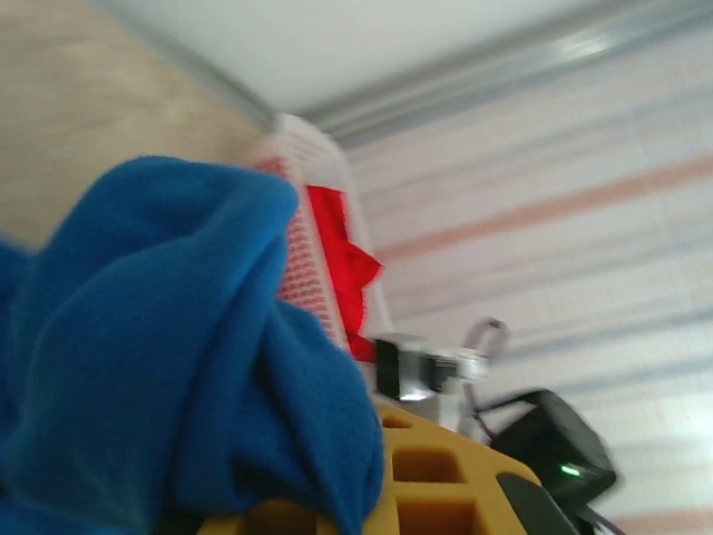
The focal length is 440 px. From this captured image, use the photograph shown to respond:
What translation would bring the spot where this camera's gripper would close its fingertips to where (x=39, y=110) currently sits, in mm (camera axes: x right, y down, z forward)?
(-231, -147, 222)

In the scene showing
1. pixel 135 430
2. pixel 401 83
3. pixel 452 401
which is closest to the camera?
pixel 135 430

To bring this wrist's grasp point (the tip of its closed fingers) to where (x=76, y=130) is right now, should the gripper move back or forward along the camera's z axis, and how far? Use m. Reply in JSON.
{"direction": "forward", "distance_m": 0.248}

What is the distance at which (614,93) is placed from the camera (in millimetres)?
720

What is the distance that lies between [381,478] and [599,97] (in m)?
0.844

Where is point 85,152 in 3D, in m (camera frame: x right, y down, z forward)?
(-0.215, -0.091, 0.346)

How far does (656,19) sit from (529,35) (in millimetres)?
193

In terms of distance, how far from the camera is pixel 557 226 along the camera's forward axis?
0.735 metres

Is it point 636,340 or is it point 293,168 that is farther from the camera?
point 636,340

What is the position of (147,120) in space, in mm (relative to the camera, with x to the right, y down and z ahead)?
(-205, -144, 432)

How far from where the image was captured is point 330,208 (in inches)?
23.58

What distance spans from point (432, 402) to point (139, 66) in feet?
1.418

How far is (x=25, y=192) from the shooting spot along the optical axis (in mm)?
288

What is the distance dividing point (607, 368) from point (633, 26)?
0.564 m

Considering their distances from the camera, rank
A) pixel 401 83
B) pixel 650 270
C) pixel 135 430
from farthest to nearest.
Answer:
pixel 401 83 → pixel 650 270 → pixel 135 430

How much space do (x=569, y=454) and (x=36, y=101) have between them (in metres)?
0.441

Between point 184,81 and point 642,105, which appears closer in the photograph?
point 184,81

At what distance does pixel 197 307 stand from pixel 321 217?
52.3cm

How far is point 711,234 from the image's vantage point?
67.4 centimetres

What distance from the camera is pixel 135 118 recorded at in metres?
0.416

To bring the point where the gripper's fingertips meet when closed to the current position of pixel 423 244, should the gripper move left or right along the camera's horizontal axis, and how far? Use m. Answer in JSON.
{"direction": "right", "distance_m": 0.131}

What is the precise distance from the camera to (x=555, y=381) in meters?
0.724

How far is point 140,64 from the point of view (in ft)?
1.467

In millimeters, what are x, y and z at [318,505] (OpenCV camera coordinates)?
(-4, 31, 56)

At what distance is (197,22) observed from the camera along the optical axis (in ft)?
1.887

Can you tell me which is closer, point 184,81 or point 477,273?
point 184,81

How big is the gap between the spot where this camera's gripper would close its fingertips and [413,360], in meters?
0.191
